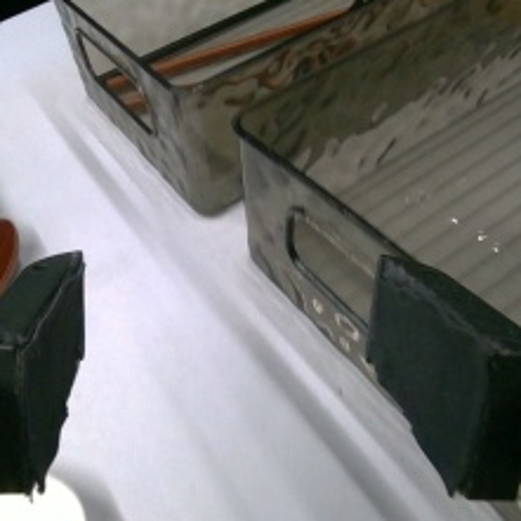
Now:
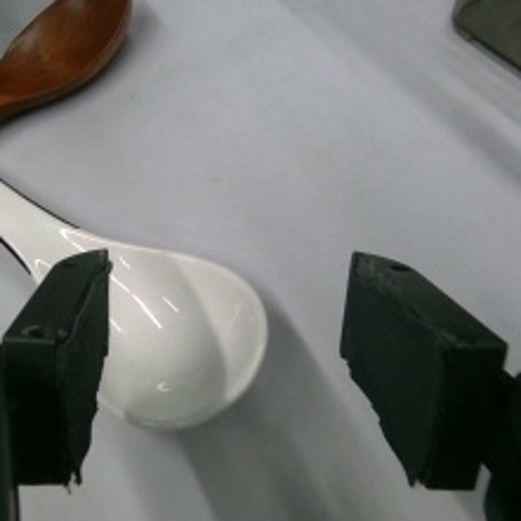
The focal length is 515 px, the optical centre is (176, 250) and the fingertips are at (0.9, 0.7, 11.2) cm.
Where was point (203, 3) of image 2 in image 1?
[77, 231]
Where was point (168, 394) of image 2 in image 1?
out of view
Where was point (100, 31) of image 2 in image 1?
out of view
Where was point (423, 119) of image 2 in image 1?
[225, 338]
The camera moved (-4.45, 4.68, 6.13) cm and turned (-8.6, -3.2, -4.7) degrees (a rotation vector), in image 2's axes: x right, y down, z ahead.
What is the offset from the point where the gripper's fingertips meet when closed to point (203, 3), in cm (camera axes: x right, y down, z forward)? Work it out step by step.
In image 1: (77, 231)
Lens distortion: small
With the camera's turn undone = (77, 231) rotated by (8.6, 3.2, 4.7) degrees = (110, 146)
Parallax in y = 146 - 3 = 143 px
Pixels from centre = 146 - 250 = -104 px
Depth = (focal length · move down - pixels from centre · move ahead) / parallax = (515 · 4.68 - (-104) · 6.13) / 143 = (2410.2 - (-637.52)) / 143 = 3047.72 / 143 = 21.3 cm
Right of the camera = (x - centre x) · depth / focal length = (203 - 176) · 21.3 / 515 = 1.1 cm
Down from the camera = (y - centre y) · depth / focal length = (3 - 250) · 21.3 / 515 = -10.2 cm
From the fingertips = (right, down, depth) - fingertips = (1.1, -10.2, 21.3) - (0.9, 0.7, 11.2) = (0.2, -10.9, 10.1) cm
Would closing now pinch that exact spot? no
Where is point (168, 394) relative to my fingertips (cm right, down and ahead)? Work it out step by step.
In image 1: out of view, so can't triangulate
Estimated depth ≈ 11.6 cm
Right of the camera = (x - centre x) · depth / focal length = (168 - 176) · 11.6 / 515 = -0.2 cm
Down from the camera = (y - centre y) · depth / focal length = (394 - 250) · 11.6 / 515 = 3.2 cm
From the fingertips = (right, down, depth) - fingertips = (-0.2, 3.2, 11.6) - (0.9, 0.7, 11.2) = (-1.1, 2.5, 0.4) cm
Would closing now pinch that exact spot? no
